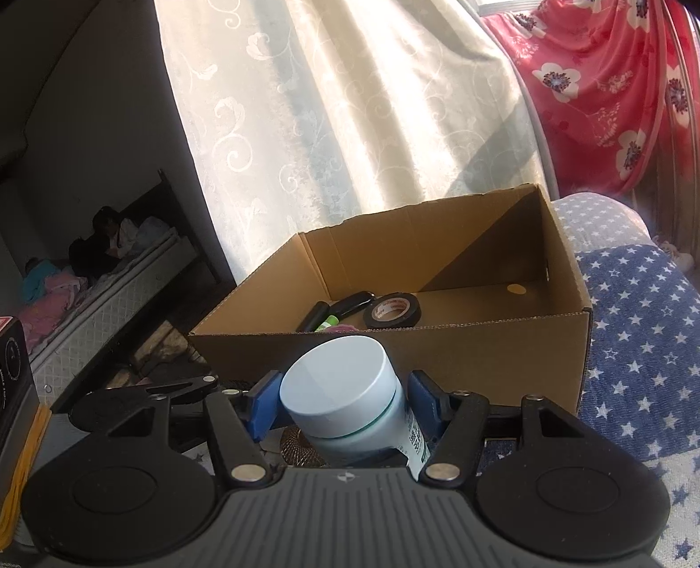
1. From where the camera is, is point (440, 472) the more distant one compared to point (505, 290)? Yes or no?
no
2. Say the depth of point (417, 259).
It's roughly 386 millimeters from the lens.
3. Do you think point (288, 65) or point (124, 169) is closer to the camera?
Point (288, 65) sits closer.
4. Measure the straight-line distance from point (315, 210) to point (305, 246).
That's roughly 296 millimeters.
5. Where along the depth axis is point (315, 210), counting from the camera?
About 714 millimeters from the camera.
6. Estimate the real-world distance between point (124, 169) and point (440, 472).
Roughly 2866 millimeters.
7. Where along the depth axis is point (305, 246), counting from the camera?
Somewhere near 439 millimeters.
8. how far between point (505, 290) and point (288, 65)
Best guess: 595 millimeters.
